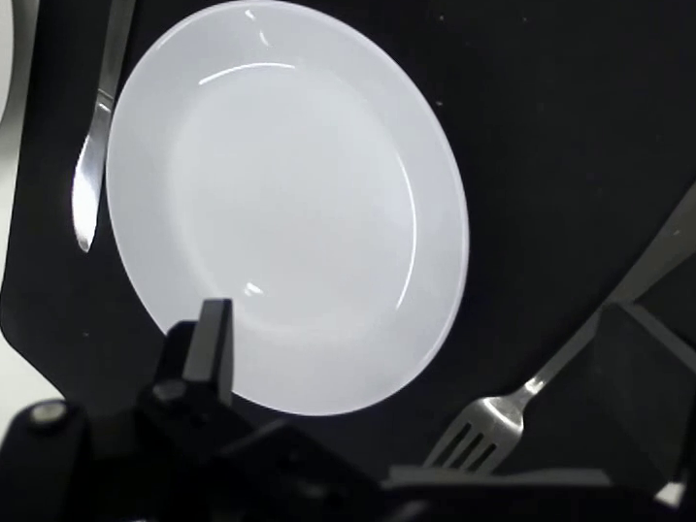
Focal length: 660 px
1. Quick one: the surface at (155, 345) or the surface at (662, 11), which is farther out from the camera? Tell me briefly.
Looks like the surface at (155, 345).
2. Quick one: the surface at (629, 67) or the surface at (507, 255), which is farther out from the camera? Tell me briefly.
Looks like the surface at (507, 255).
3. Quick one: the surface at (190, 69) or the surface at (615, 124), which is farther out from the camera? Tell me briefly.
Looks like the surface at (190, 69).
